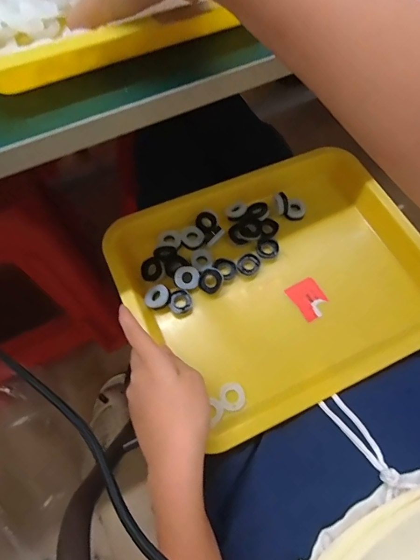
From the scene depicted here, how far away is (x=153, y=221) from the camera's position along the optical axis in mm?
425

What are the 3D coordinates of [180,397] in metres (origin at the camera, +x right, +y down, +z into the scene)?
(-0.024, 0.095, 0.296)

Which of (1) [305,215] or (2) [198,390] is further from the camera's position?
(1) [305,215]

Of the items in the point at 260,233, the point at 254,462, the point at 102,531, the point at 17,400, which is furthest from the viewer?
the point at 102,531

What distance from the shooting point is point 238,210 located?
437 mm

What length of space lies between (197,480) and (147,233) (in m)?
0.259

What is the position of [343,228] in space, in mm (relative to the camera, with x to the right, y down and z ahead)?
(152, -59, 419)

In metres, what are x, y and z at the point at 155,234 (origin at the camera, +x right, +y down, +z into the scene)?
(-0.063, -0.053, 0.426)

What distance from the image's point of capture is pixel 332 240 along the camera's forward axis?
1.379 feet

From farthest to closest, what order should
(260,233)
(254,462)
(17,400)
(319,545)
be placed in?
1. (17,400)
2. (260,233)
3. (254,462)
4. (319,545)

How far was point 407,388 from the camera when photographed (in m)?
0.337

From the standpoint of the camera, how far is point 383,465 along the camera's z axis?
26.8 centimetres

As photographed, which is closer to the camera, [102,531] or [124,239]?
[124,239]

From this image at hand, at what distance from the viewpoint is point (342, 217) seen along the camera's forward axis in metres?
0.420

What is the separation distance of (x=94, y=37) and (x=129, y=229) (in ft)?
0.665

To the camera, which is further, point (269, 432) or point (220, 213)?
point (220, 213)

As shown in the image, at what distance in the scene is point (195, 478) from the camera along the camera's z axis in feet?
0.895

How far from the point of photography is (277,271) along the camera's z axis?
1.384 feet

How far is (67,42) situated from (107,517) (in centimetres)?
81.1

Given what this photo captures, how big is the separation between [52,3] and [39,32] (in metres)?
0.024

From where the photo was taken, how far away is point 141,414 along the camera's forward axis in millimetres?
303

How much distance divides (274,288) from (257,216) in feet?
0.282
